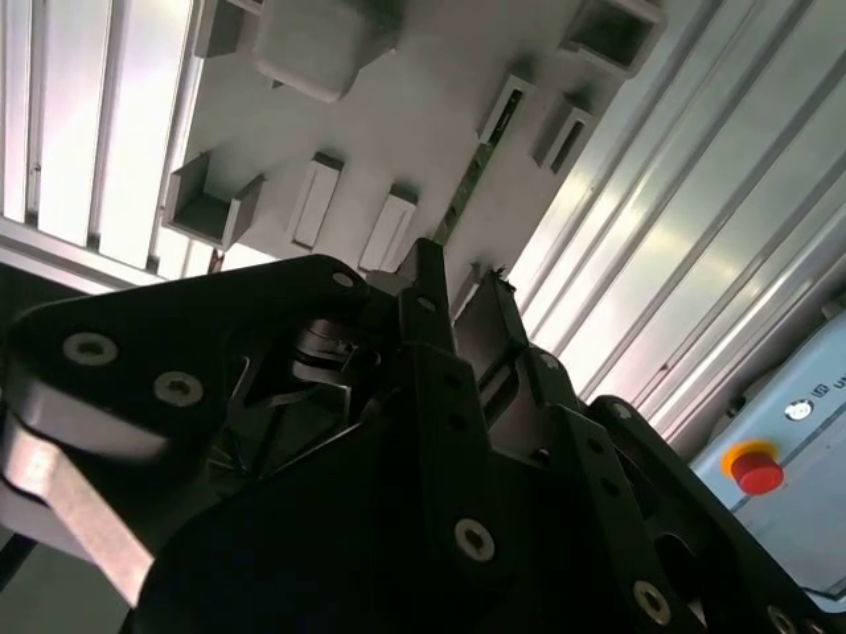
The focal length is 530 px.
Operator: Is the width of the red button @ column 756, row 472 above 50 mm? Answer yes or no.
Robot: no
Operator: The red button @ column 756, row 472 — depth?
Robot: 344 mm
